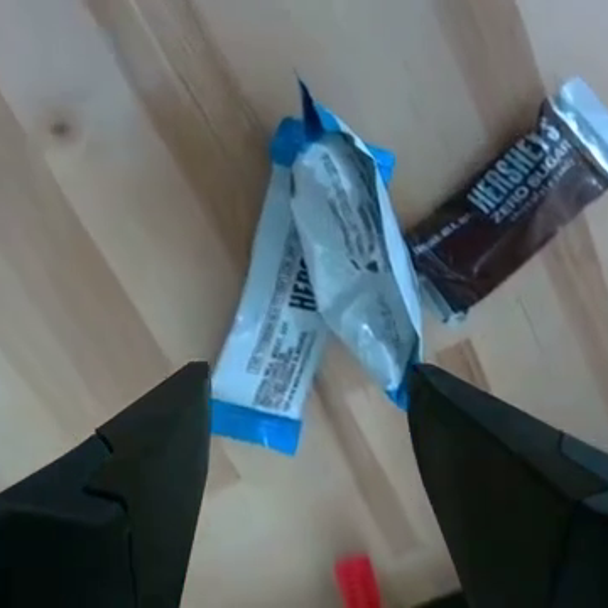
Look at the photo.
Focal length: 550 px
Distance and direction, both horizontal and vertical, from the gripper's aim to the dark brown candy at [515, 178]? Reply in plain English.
In the plane at right angles to the fingers, the tool must move to align with the dark brown candy at [515, 178] by 0.054 metres to the right and 0.035 metres up.
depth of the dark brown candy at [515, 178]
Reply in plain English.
By my estimate, the dark brown candy at [515, 178] is 0.145 metres from the camera.
